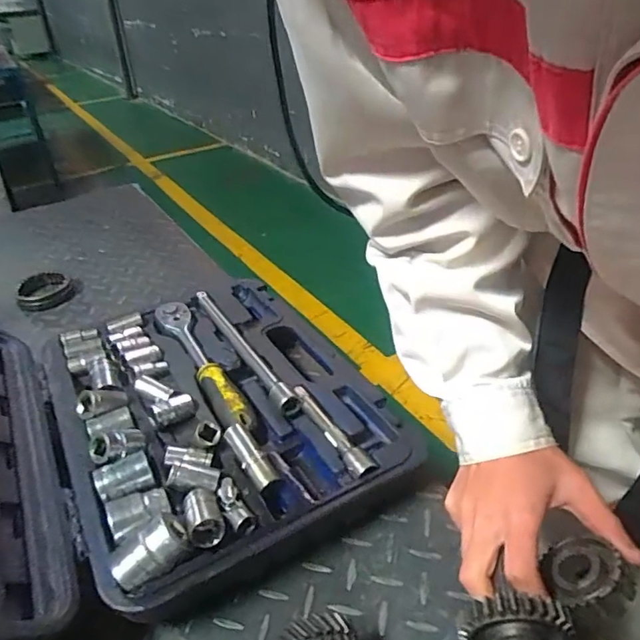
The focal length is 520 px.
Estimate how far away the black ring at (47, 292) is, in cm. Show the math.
Endpoints: (16, 300), (76, 281)
Actual size ≈ 8.8 cm
Size in pixels = √((76 − 16)² + (300 − 281)²) = 63 px
Depth = focal length × actual size / size in pixels = 520 × 8.8 / 63 = 72.6 cm
